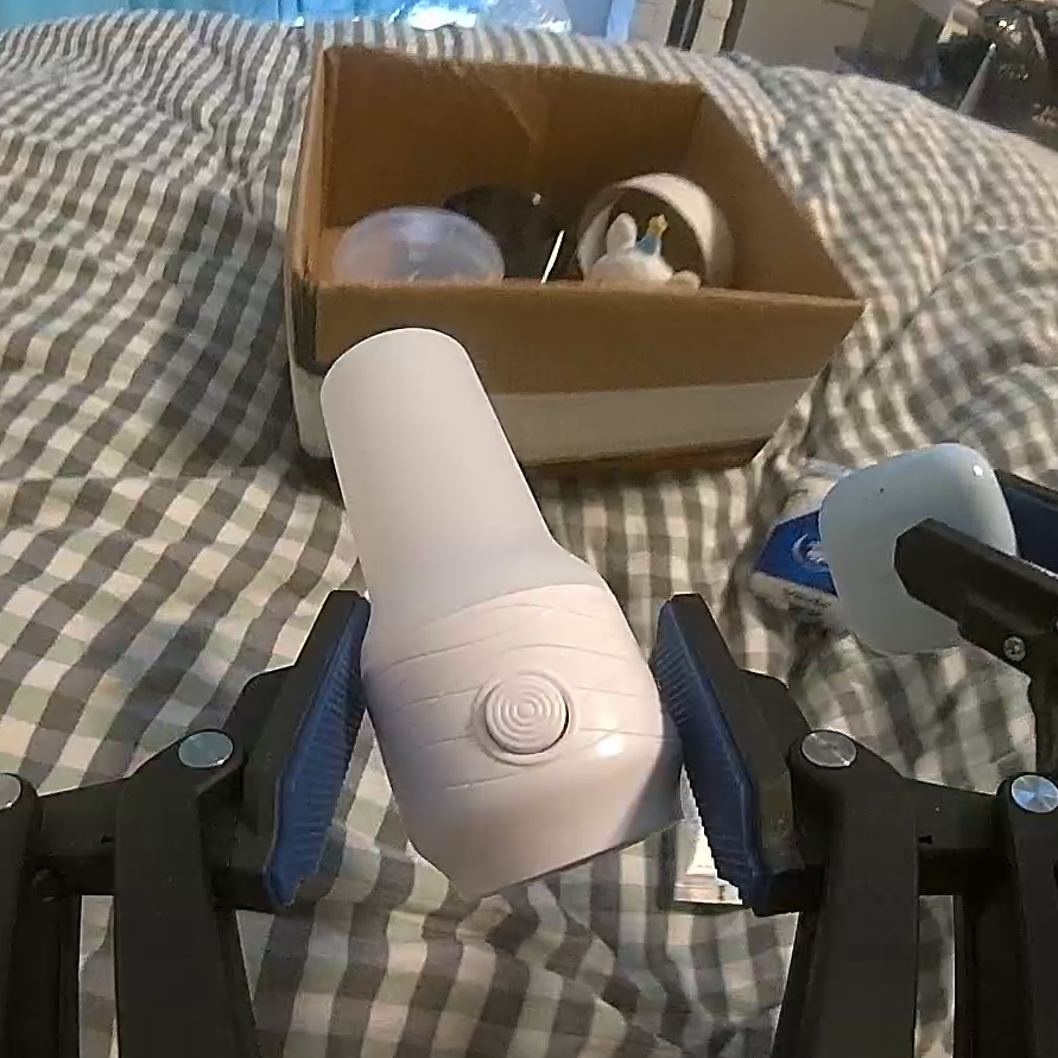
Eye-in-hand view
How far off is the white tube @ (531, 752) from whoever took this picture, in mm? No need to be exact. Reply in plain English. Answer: Measured from the camera, the white tube @ (531, 752) is 83 millimetres away.
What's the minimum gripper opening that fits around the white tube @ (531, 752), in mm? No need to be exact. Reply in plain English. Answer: The span of the white tube @ (531, 752) from edge to edge is 34 millimetres.
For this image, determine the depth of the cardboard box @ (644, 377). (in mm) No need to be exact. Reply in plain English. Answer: The camera is separated from the cardboard box @ (644, 377) by 266 millimetres.
